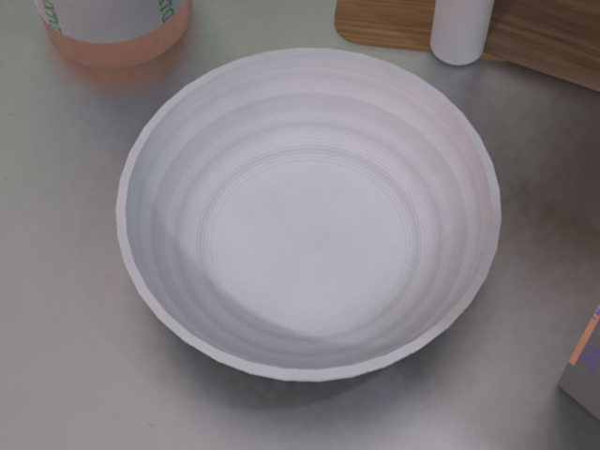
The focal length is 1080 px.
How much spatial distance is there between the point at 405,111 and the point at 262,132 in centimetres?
5.2

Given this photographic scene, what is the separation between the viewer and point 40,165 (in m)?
0.39

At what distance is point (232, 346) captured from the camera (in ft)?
1.12

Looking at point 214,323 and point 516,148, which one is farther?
point 516,148

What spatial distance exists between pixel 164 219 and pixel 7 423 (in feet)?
0.27

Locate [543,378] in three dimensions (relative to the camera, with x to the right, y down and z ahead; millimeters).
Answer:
(79, 50, 351)

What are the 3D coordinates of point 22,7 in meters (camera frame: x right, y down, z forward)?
(-0.111, -0.087, 0.431)

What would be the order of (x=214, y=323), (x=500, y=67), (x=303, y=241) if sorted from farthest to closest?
1. (x=500, y=67)
2. (x=303, y=241)
3. (x=214, y=323)

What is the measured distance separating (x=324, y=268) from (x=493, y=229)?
6.1 centimetres

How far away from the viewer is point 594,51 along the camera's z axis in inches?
16.07

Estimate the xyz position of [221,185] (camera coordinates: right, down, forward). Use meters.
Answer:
(-0.028, -0.014, 0.381)

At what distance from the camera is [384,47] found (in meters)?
0.42

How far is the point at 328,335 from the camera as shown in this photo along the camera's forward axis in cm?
35.3

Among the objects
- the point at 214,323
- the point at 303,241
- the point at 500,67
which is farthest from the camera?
the point at 500,67

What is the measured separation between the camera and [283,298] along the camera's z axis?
0.36 metres

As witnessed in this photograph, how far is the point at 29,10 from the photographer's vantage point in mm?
431

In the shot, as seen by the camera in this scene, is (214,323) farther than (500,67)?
No

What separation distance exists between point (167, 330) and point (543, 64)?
6.79 inches

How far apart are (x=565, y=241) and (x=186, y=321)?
13.5cm

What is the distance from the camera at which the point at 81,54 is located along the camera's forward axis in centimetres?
41.2

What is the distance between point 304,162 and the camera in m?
0.39

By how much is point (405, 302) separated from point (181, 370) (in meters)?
0.08
